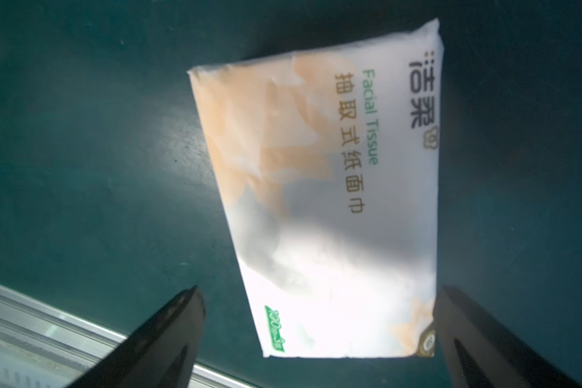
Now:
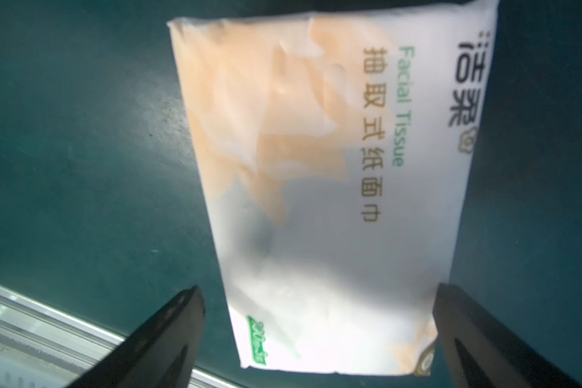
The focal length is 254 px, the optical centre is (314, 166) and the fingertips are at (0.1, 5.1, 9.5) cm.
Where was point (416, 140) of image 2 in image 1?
[386, 142]
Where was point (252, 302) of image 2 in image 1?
[267, 293]
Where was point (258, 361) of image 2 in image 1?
[278, 348]
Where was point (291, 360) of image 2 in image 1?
[305, 348]
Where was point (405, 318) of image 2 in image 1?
[401, 299]
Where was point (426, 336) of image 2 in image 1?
[424, 317]
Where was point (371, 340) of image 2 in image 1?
[373, 321]
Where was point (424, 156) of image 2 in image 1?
[395, 154]
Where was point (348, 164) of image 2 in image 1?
[332, 166]
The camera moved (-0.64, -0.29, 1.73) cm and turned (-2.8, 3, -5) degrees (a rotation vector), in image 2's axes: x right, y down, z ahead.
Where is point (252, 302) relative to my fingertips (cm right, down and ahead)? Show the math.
Match in image 1: (267, 293)
Lens distortion: small
Without the rotation = (267, 293) rotated by (2.8, -3, 5) degrees = (244, 274)
Disparity in y = 274 - 302 = -28 px
Pixels from centre = 274 - 166 = 108 px
Depth = (focal length * move down - pixels from centre * move ahead) / disparity = (254 * (-0.29) - 108 * 1.73) / (-28) = (-73.66 - 186.84) / (-28) = -260.5 / (-28) = 9.3 cm
Right of the camera: about -2.3 cm
Down from the camera: about 4.7 cm
Offset = (right, down, depth) - fingertips = (-2.3, 4.7, 9.3) - (0.1, 5.1, 9.5) = (-2.4, -0.4, -0.2) cm
If I closed now, would that point be between the fingertips? maybe
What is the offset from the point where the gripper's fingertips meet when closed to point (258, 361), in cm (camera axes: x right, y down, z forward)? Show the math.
Match in image 1: (278, 348)
Lens distortion: small
Without the rotation = (278, 348) rotated by (2.8, -3, 5) degrees = (251, 327)
Disparity in y = 327 - 361 = -34 px
Pixels from centre = 327 - 166 = 161 px
Depth = (focal length * move down - pixels from centre * move ahead) / disparity = (254 * (-0.29) - 161 * 1.73) / (-34) = (-73.66 - 278.53) / (-34) = -352.19 / (-34) = 10.4 cm
Right of the camera: about -2.3 cm
Down from the camera: about 7.5 cm
Offset = (right, down, depth) - fingertips = (-2.3, 7.5, 10.4) - (0.1, 5.1, 9.5) = (-2.4, 2.4, 0.9) cm
If I closed now, would that point be between the fingertips? no
